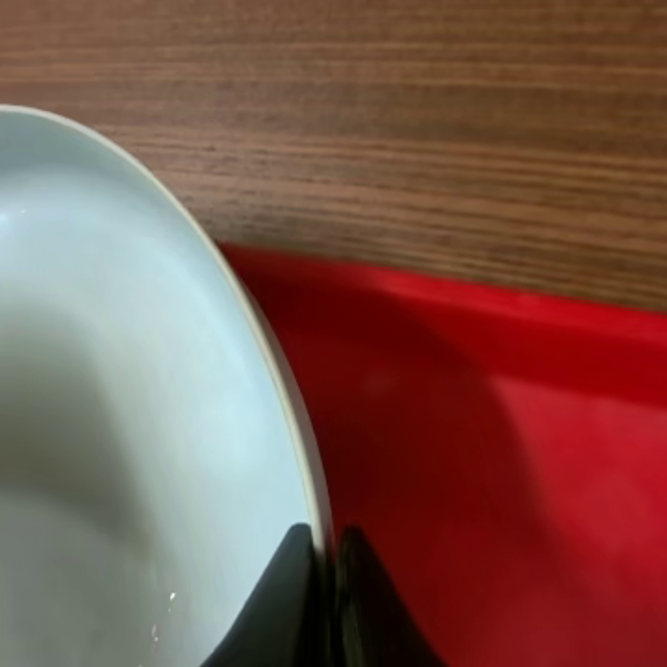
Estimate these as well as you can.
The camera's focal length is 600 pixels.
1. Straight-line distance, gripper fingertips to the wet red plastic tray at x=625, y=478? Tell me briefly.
0.060m.
